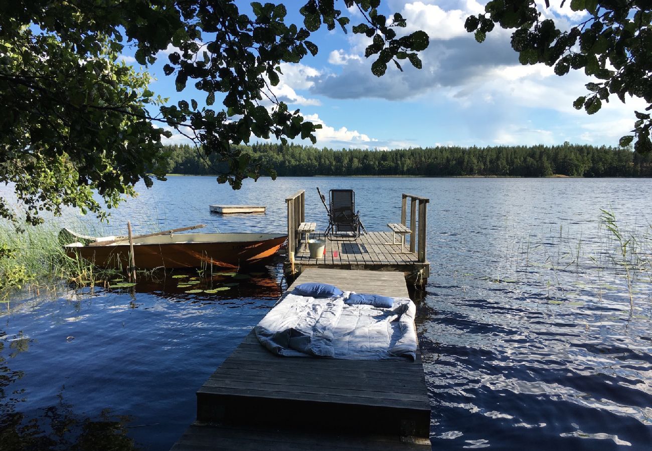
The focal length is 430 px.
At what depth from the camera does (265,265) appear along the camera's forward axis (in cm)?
1027

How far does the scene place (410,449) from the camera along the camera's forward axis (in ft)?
8.24

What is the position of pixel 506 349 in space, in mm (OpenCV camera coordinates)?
(2224, 1521, 5297)

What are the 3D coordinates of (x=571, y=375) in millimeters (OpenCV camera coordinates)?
(2601, 1594, 4570)

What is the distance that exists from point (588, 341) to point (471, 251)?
6.73 metres

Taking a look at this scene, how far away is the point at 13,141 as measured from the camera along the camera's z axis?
3.02 m

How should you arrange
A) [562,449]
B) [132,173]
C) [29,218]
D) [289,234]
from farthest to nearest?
[289,234] > [29,218] > [562,449] > [132,173]

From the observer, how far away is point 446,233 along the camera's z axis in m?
15.7

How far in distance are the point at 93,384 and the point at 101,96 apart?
3.04 m

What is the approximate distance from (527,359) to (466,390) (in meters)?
1.17

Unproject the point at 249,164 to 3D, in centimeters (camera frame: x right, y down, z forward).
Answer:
(-39, -31, 217)

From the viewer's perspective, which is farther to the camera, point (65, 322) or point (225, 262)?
point (225, 262)

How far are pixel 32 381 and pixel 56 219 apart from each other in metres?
11.7

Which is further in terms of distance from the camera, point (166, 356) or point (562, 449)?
point (166, 356)

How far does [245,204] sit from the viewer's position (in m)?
31.4

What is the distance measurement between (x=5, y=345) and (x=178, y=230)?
443cm

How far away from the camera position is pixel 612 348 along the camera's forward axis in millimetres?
5285

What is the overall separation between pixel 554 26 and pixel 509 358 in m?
4.34

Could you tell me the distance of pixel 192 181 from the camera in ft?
260

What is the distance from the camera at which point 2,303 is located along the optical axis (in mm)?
7121

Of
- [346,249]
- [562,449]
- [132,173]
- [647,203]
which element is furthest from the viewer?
[647,203]

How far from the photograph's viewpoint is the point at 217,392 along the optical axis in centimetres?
286
